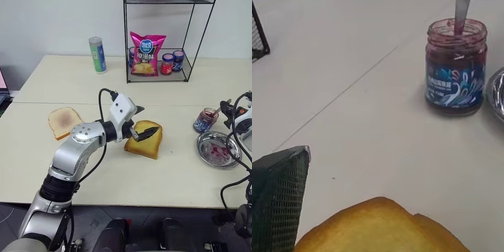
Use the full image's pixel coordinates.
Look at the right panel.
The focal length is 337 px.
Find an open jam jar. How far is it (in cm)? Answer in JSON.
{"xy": [456, 66], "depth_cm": 28.4}
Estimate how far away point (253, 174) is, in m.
0.073
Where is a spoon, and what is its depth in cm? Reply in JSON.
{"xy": [461, 8], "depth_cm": 27.9}
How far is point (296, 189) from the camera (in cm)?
9.0
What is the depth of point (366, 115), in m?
0.345
